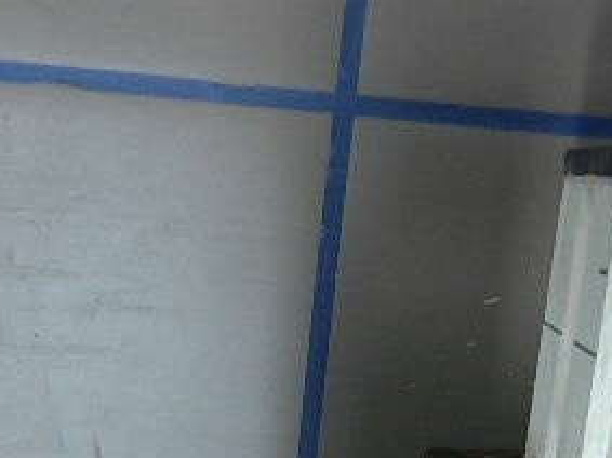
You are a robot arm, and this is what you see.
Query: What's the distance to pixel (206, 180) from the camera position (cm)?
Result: Roughly 47.9 centimeters.
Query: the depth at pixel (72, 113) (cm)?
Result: Pixel (72, 113) sits about 47.3 centimeters away.
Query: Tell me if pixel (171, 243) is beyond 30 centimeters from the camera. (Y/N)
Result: Y
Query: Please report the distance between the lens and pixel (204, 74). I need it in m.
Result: Maybe 0.473 meters.
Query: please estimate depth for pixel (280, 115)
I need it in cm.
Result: 47.6 centimeters, roughly.
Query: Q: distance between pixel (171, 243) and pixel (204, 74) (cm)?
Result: Roughly 8.0 centimeters in a straight line.
